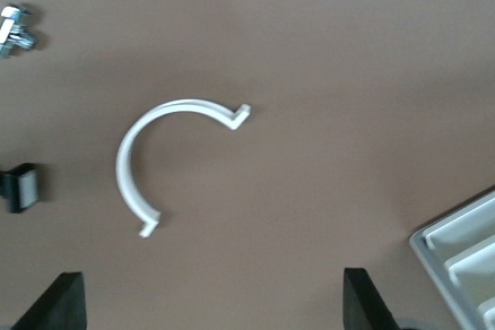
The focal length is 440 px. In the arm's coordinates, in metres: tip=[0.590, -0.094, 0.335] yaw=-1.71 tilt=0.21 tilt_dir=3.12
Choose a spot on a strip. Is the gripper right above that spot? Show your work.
Strip: pixel (123, 165)
Where the gripper would land: (226, 80)
Gap right in the image ≈ -0.119 m
Gap up in the image ≈ -0.091 m
Image right, in the arm's axes = (cos(yaw), sin(yaw)) = (cos(-1.71), sin(-1.71)) = (-0.139, -0.990)
Image up, in the arm's axes = (-sin(yaw), cos(yaw)) = (0.990, -0.139)
Move = gap right * image right + gap up * image up = -0.119 * (-0.139, -0.990) + (-0.091) * (0.990, -0.139) = (-0.074, 0.130) m
Target = tip + move = (0.590, -0.094) + (-0.074, 0.130) = (0.516, 0.036) m
Distance to move = sqrt((-0.074)^2 + 0.130^2) = 0.150 m
Lined up (within 0.02 m)? 0.150 >= 0.02, so no
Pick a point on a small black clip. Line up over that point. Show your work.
Small black clip: pixel (15, 187)
Where the gripper would land: (226, 80)
Gap right in the image ≈ -0.238 m
Gap up in the image ≈ -0.106 m
Image right, in the arm's axes = (cos(yaw), sin(yaw)) = (cos(-1.71), sin(-1.71)) = (-0.139, -0.990)
Image up, in the arm's axes = (-sin(yaw), cos(yaw)) = (0.990, -0.139)
Move = gap right * image right + gap up * image up = -0.238 * (-0.139, -0.990) + (-0.106) * (0.990, -0.139) = (-0.072, 0.250) m
Target = tip + move = (0.590, -0.094) + (-0.072, 0.250) = (0.518, 0.156) m
Distance to move = sqrt((-0.072)^2 + 0.250^2) = 0.260 m
Lined up before the move (within 0.02 m)? 0.260 >= 0.02, so no
